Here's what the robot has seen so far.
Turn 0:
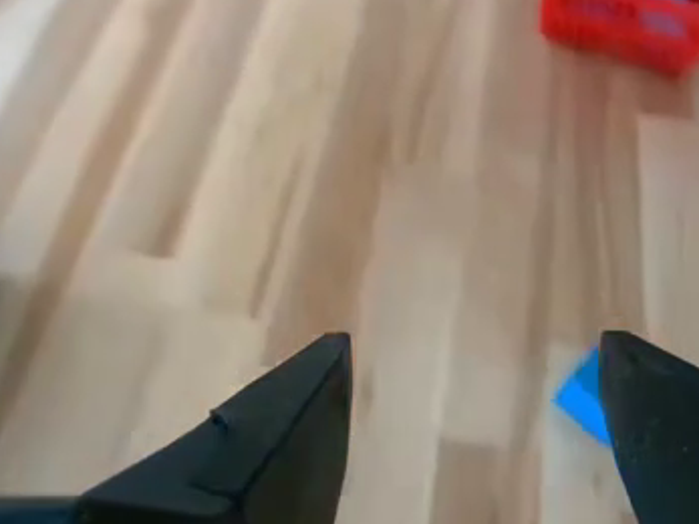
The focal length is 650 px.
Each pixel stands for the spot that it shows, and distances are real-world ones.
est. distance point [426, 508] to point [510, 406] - 2.2 in
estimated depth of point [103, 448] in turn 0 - 11.0 in
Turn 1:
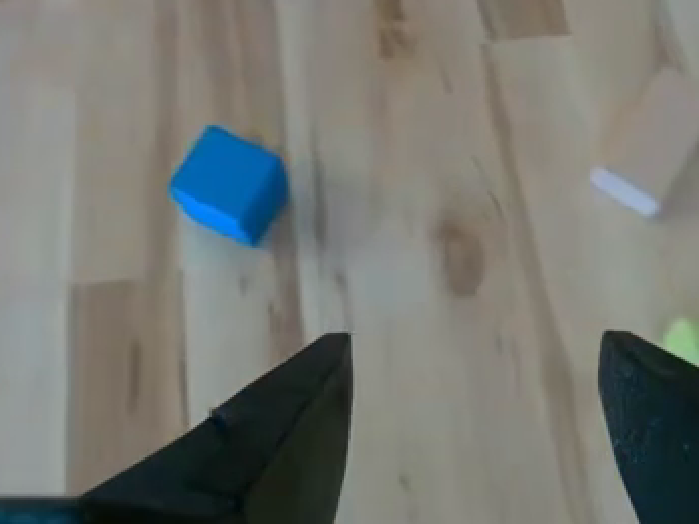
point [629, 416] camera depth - 3.5 in
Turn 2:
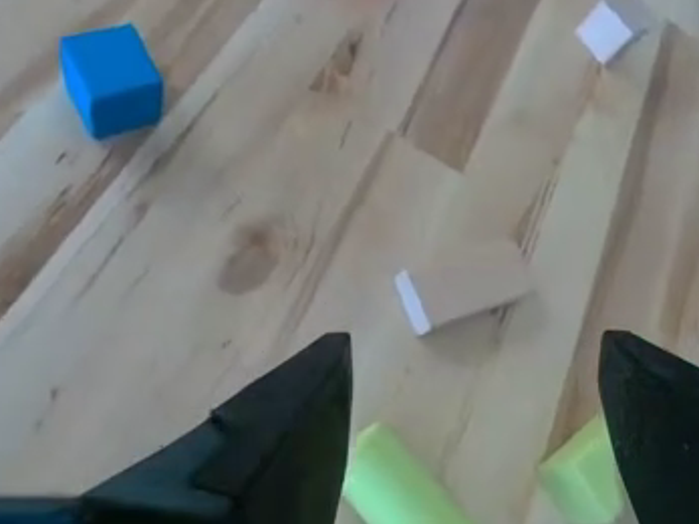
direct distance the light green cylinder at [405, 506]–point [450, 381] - 2.6 in
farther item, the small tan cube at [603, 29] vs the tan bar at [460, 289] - the small tan cube
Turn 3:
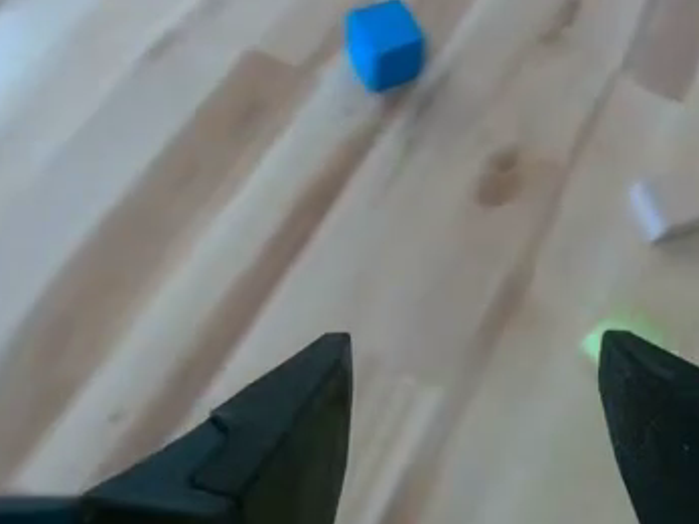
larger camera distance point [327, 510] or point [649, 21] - point [649, 21]
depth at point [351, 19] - 12.9 in
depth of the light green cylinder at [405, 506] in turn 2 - 9.5 in
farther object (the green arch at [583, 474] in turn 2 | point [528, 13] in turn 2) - point [528, 13] in turn 2
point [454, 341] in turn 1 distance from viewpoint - 9.9 in
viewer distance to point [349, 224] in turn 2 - 12.0 in
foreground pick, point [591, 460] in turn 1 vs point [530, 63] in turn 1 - point [591, 460] in turn 1
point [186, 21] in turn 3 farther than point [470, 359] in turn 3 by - 3.1 in
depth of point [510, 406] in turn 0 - 10.9 in
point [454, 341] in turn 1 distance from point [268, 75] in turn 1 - 5.6 in
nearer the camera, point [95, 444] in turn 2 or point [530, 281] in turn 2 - point [95, 444] in turn 2
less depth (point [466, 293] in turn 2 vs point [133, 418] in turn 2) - point [133, 418] in turn 2
